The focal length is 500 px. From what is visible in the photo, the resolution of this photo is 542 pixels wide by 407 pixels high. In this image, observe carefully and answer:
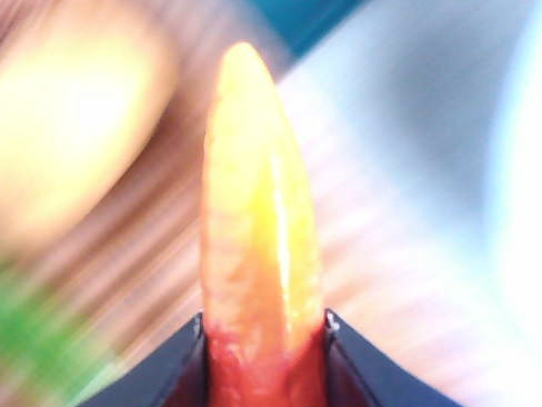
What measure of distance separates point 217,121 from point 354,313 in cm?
15.1

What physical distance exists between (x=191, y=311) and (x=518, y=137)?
20.7 cm

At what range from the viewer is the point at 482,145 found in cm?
28.9

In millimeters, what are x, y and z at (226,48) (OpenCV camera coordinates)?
(-20, -70, 232)

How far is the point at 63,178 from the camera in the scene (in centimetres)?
20.6

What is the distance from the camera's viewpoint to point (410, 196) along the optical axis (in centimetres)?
27.9

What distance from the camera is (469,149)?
28.8 centimetres

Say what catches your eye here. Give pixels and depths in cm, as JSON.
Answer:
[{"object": "carrot", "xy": [258, 237], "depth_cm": 10.6}]

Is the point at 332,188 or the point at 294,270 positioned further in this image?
the point at 332,188

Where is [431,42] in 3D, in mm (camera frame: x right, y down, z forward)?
(90, -90, 288)

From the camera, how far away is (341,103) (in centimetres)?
27.9

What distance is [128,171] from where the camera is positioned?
25.4cm

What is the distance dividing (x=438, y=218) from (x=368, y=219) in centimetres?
5.7

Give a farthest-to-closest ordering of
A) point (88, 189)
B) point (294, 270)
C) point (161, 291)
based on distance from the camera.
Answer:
point (161, 291)
point (88, 189)
point (294, 270)

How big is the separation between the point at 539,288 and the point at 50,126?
0.263 meters

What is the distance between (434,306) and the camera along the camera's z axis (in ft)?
0.807

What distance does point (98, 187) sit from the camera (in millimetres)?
223

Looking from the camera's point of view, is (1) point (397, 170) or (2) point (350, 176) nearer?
(2) point (350, 176)
